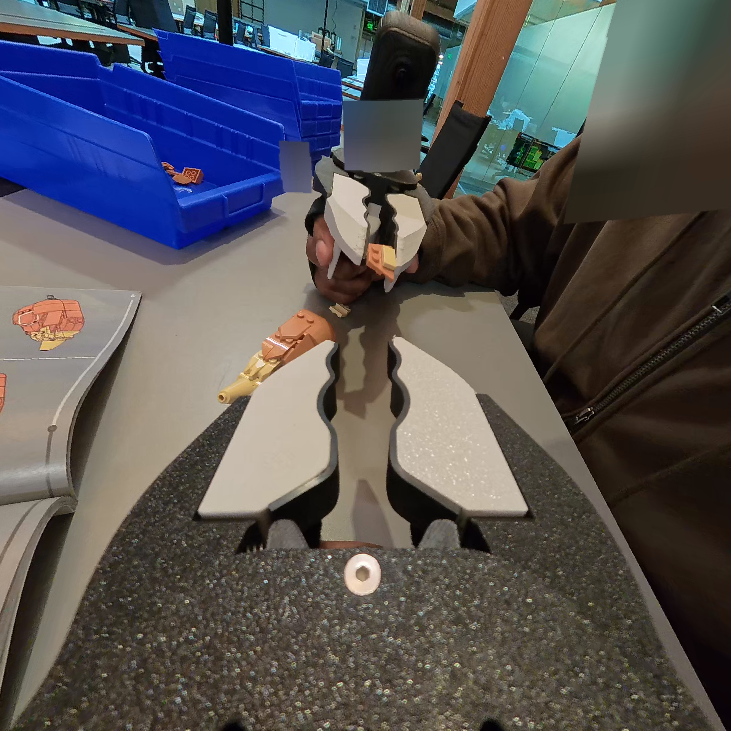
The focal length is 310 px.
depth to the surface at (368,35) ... 4.874 metres.
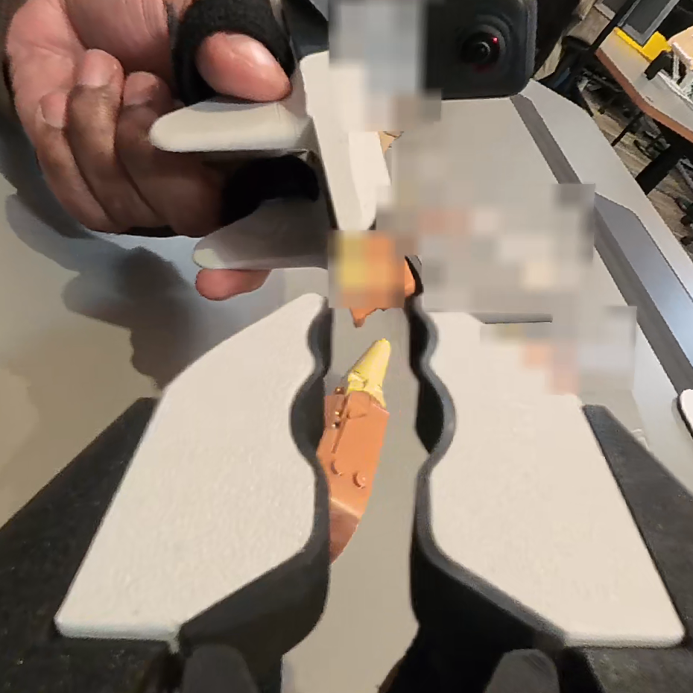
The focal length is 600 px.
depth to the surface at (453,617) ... 0.071 metres.
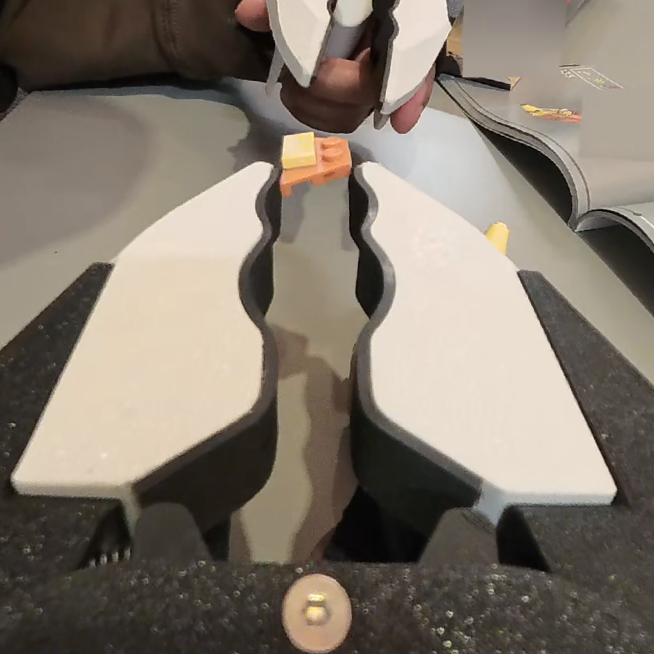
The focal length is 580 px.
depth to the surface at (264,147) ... 0.327 metres.
